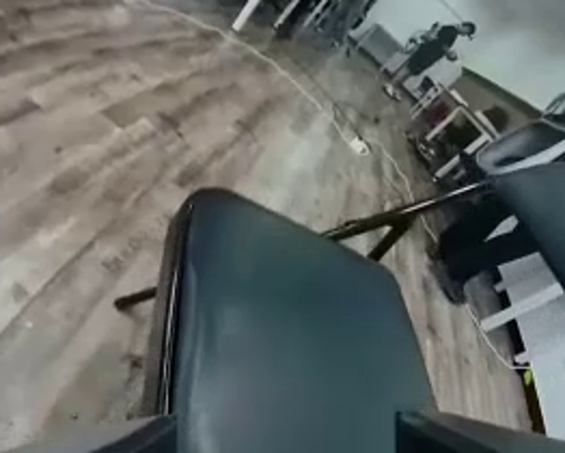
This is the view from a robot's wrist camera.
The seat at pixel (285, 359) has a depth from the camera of twenty-eight centimetres.
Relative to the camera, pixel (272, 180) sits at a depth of one hundred twenty-nine centimetres.
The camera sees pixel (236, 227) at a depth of thirty-five centimetres.
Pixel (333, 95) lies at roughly two hundred seventy-six centimetres from the camera.
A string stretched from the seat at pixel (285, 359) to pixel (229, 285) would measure nine centimetres.
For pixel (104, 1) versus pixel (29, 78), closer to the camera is pixel (29, 78).
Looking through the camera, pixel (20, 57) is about eighty-five centimetres away.
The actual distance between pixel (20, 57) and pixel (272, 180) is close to one hundred one centimetres.
